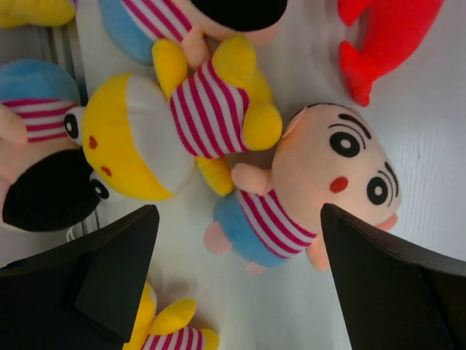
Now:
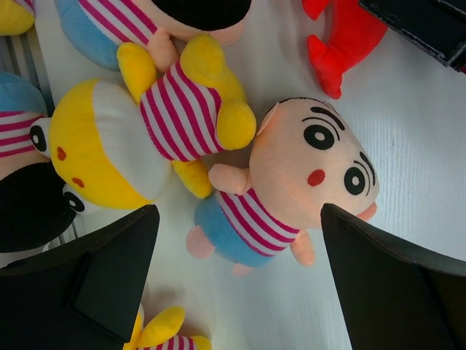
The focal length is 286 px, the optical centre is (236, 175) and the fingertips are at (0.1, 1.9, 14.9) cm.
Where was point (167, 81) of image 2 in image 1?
[197, 78]
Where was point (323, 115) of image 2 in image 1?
[351, 123]
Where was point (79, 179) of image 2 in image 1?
[107, 168]
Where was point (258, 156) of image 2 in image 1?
[281, 158]
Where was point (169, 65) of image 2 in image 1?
[200, 63]
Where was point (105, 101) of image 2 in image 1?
[138, 95]
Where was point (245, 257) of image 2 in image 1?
[261, 256]
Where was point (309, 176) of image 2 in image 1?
[332, 182]
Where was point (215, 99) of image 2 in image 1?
[244, 100]
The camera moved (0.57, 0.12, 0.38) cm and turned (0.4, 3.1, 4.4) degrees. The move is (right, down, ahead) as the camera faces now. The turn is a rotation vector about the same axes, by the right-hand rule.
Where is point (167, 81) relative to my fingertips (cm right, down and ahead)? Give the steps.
In image 1: (197, 78)
Lens distortion: small
With the camera's turn undone = (197, 78) rotated by (-0.4, -3.1, -4.4) degrees = (174, 83)
Disparity in x = 174 − 167 = 7 px, too small to triangulate
Depth ≈ 23.5 cm
Right of the camera ≈ -5.8 cm
Down from the camera ≈ -7.8 cm
Offset = (right, down, depth) − fingertips = (-5.8, -7.8, 23.5) − (0.1, 1.9, 14.9) = (-5.9, -9.7, 8.6) cm
Would the fingertips close on that exact spot? no
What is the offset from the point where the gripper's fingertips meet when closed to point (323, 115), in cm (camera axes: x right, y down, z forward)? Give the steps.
In image 1: (351, 123)
Lens distortion: small
With the camera's turn undone = (351, 123) rotated by (-0.4, -3.1, -4.4) degrees = (329, 118)
Disparity in x = 329 − 323 = 6 px, too small to triangulate
Depth ≈ 22.2 cm
Right of the camera = (x − centre x) × depth / focal length = (323 − 236) × 22.2 / 286 = 6.8 cm
Down from the camera = (y − centre y) × depth / focal length = (115 − 175) × 22.2 / 286 = -4.7 cm
Offset = (right, down, depth) − fingertips = (6.8, -4.7, 22.2) − (0.1, 1.9, 14.9) = (6.7, -6.6, 7.3) cm
Would the fingertips close on that exact spot? no
